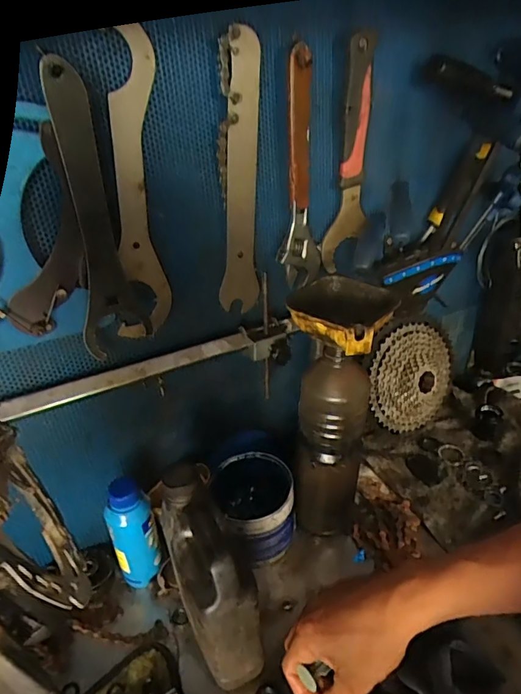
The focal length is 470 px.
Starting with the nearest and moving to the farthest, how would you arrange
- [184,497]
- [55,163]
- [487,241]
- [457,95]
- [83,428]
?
[55,163]
[184,497]
[83,428]
[457,95]
[487,241]

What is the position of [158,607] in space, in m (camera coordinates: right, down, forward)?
(-0.116, 0.297, 0.535)

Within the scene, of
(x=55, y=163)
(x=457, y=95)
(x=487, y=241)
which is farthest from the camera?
(x=487, y=241)

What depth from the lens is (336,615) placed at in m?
0.387

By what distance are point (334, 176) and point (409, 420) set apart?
1.258 feet

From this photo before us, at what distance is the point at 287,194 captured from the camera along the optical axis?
50.1cm

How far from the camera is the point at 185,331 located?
504 millimetres

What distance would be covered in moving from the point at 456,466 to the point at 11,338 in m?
0.601

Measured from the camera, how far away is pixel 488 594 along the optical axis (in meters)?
0.369

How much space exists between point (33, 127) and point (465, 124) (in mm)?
498

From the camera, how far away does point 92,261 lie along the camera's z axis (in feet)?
1.340

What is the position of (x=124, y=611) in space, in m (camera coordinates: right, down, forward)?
(-0.154, 0.301, 0.533)

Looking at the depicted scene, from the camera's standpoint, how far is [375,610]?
37.5cm

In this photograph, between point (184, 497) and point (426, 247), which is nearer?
point (184, 497)

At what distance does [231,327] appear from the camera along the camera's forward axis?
536 millimetres

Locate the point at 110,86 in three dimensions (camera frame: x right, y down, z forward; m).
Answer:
(-0.122, -0.211, 0.381)

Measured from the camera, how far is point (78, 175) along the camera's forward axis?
0.372 m

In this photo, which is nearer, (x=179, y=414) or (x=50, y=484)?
(x=50, y=484)

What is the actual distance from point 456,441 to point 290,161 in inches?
19.74

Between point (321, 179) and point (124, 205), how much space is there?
0.733 feet

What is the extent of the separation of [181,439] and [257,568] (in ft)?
0.587

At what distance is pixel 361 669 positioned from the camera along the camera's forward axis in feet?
1.229

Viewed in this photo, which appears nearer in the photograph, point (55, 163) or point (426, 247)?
point (55, 163)
